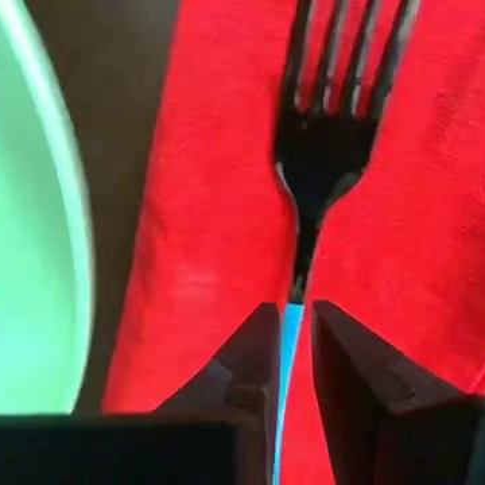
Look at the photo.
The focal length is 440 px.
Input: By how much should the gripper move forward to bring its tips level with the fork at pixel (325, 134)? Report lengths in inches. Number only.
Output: 0.7
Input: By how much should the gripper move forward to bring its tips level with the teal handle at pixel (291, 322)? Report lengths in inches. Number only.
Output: 0.6
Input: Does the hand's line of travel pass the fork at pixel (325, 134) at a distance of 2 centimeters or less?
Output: no
